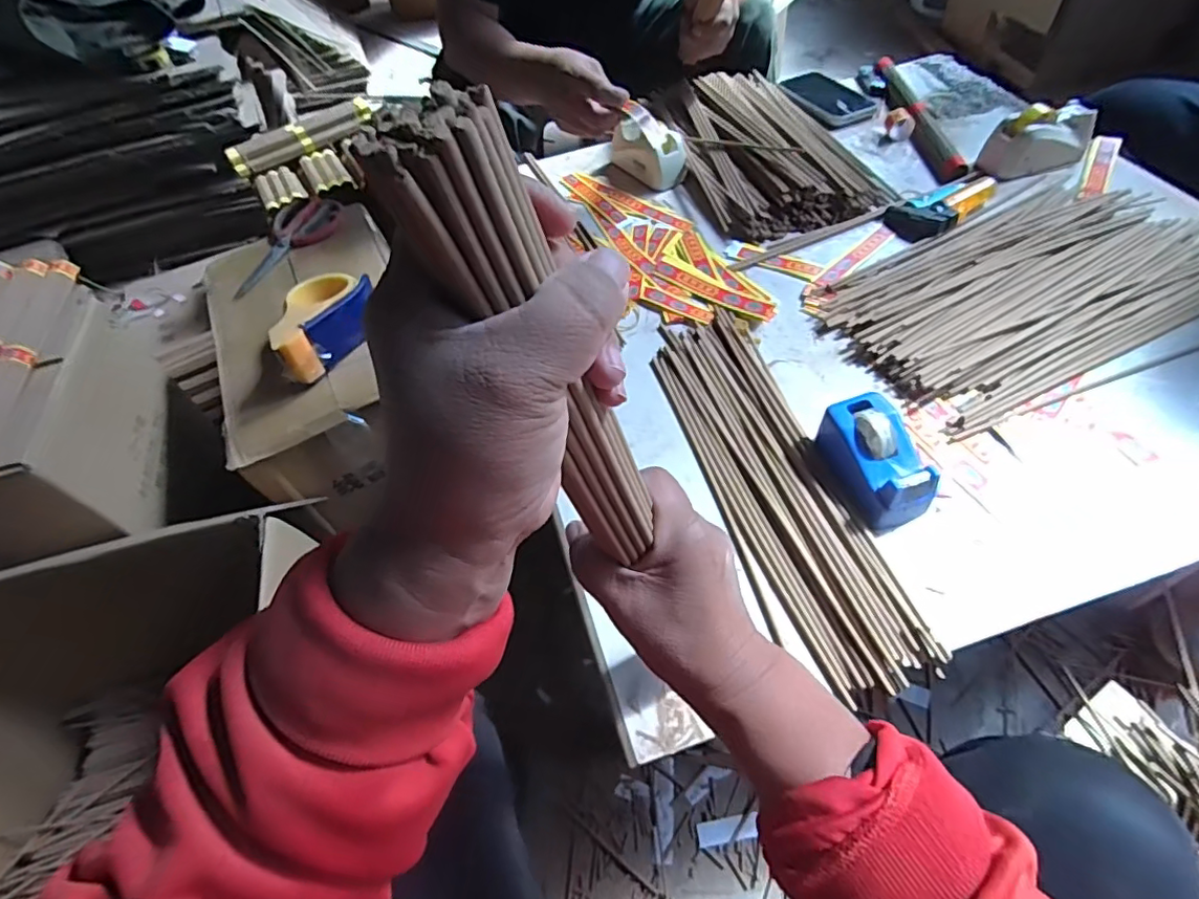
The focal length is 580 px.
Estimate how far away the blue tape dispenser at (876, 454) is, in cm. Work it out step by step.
Edges: (839, 401), (917, 519)
Real size parallel to the image plane ≈ 11.5 cm
Size in the image = √((917 - 839)² + (519 - 401)²) = 141 px
Depth = focal length · real size / size in the image = 580 · 11.5 / 141 = 47.3 cm
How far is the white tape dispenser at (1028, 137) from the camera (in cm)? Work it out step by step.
Edges: (976, 157), (1095, 126)
Real size parallel to the image plane ≈ 14.9 cm
Size in the image = √((1095 - 976)² + (157 - 126)²) = 123 px
Depth = focal length · real size / size in the image = 580 · 14.9 / 123 = 70.3 cm
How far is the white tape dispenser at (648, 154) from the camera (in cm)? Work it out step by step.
Edges: (610, 154), (686, 154)
Real size parallel to the image plane ≈ 10.4 cm
Size in the image = 686 - 610 = 76 px
Depth = focal length · real size / size in the image = 580 · 10.4 / 76 = 79.4 cm
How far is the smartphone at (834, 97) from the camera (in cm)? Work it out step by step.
Edges: (782, 80), (864, 121)
Real size parallel to the image plane ≈ 13.4 cm
Size in the image = √((864 - 782)² + (121 - 80)²) = 92 px
Depth = focal length · real size / size in the image = 580 · 13.4 / 92 = 84.5 cm
